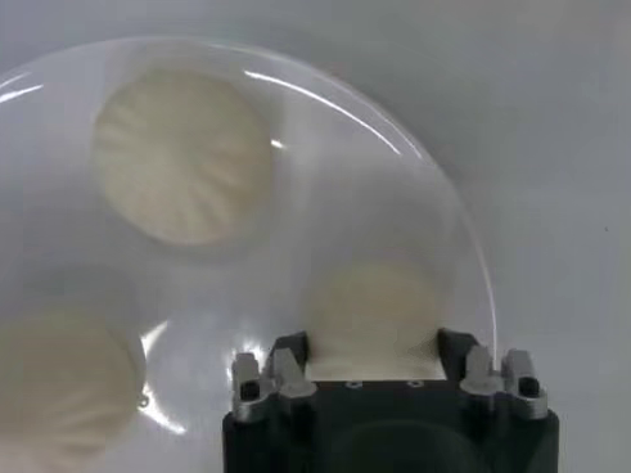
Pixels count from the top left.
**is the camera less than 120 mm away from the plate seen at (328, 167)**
no

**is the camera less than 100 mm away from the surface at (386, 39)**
no

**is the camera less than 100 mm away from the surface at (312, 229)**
no

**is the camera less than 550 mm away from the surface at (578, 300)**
yes

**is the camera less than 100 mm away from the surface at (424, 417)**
no

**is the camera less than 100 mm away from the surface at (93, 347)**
no

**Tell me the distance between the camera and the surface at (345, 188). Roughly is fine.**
about 230 mm

